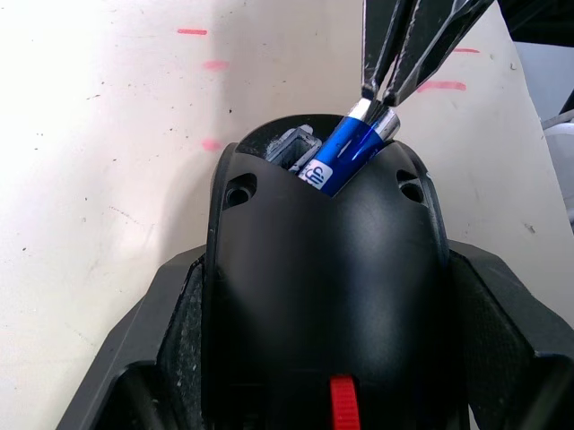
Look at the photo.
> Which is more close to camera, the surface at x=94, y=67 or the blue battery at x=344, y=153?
the blue battery at x=344, y=153
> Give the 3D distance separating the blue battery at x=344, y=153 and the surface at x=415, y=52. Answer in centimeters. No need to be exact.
3 cm
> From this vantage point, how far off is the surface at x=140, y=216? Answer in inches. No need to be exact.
4 in
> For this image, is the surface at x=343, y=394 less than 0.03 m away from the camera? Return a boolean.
false
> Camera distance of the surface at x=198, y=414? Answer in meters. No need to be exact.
0.07 m
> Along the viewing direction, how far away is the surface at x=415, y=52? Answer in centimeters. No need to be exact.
7 cm
